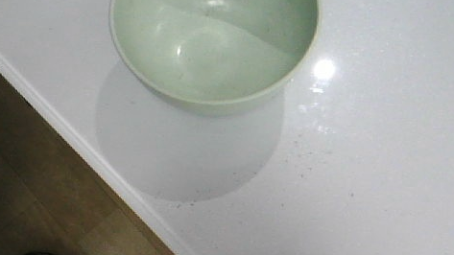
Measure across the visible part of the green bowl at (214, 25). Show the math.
Physical span ≈ 12.6 cm
Edge pixels: (111, 29), (315, 29)
Apparent span = 315 - 111 = 204 px
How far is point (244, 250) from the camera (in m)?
0.311
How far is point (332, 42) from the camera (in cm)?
35.9
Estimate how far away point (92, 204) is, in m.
1.283
